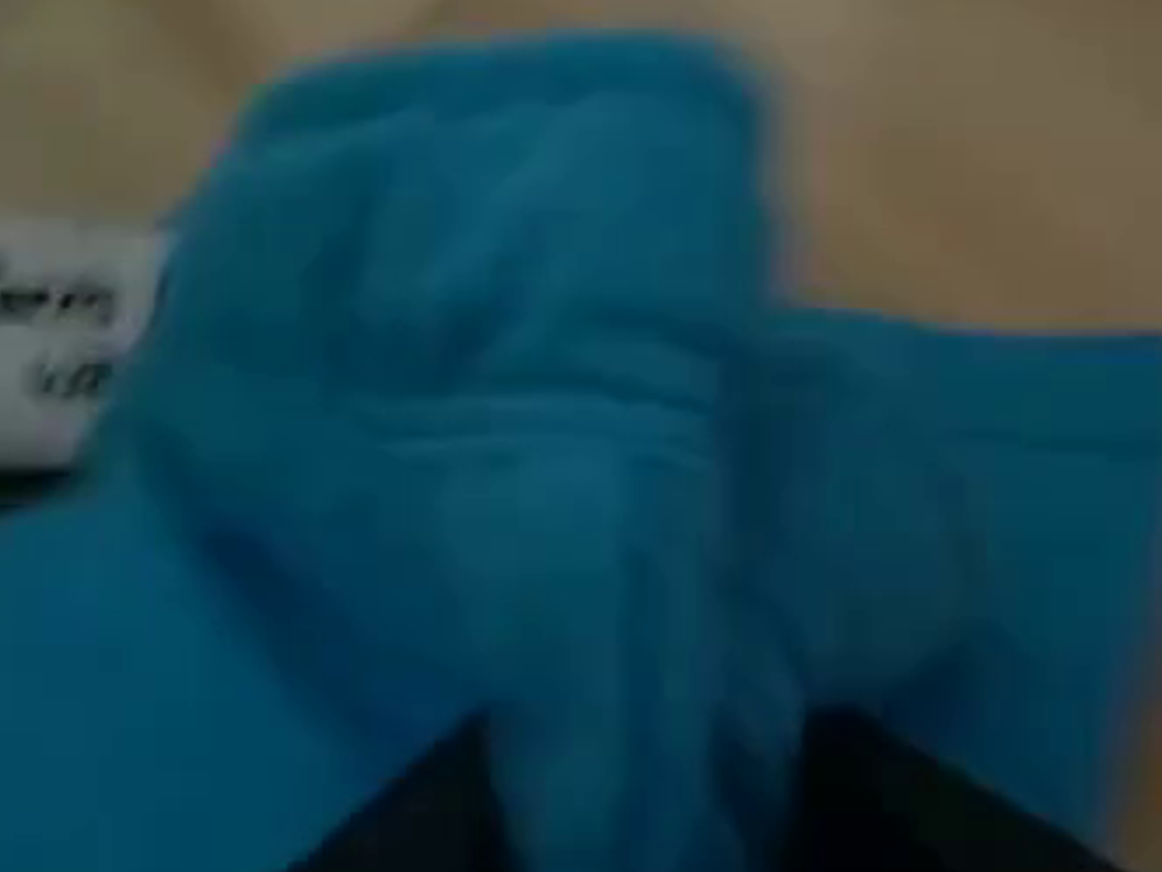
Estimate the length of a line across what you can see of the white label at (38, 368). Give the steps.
Real span ≈ 3.6 cm
Endpoints: (30, 466), (52, 222)
Span in the image = √((52 - 30)² + (466 - 222)²) = 245 px
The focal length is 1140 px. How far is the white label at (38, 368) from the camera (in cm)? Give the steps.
Depth = focal length × real span / span in the image = 1140 × 3.6 / 245 = 16.8 cm
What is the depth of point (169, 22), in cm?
29.7
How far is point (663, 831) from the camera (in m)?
0.098
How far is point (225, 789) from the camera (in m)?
0.131
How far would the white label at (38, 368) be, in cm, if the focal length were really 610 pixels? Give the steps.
Depth = focal length × real span / span in the image = 610 × 3.6 / 245 = 9.0 cm
